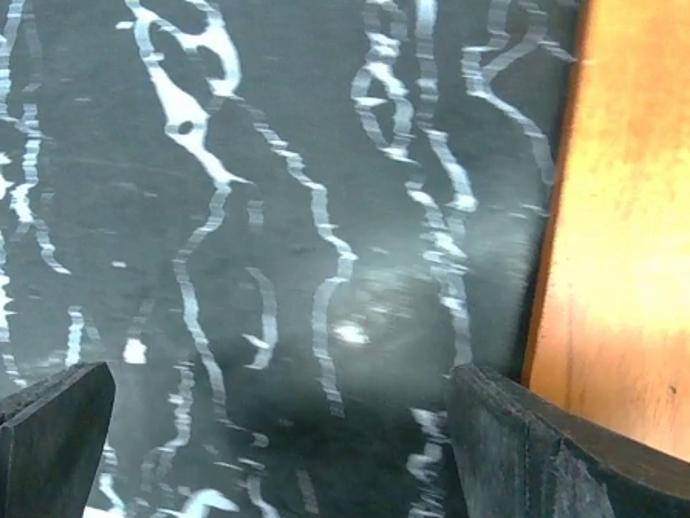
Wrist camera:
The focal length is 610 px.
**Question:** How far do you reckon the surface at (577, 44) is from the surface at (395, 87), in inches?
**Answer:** The straight-line distance between the surface at (577, 44) and the surface at (395, 87) is 1.8 inches.

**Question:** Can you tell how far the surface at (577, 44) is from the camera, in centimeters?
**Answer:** Looking through the camera, the surface at (577, 44) is about 15.8 centimeters away.

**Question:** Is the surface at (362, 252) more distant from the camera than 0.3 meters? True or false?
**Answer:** False.

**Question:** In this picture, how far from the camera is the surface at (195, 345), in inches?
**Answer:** The surface at (195, 345) appears at a camera distance of 6.6 inches.

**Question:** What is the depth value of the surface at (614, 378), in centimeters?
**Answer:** The surface at (614, 378) sits 14.2 centimeters from the camera.

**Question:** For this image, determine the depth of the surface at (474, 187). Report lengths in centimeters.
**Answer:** Seen from the camera, the surface at (474, 187) lies at a depth of 15.8 centimeters.

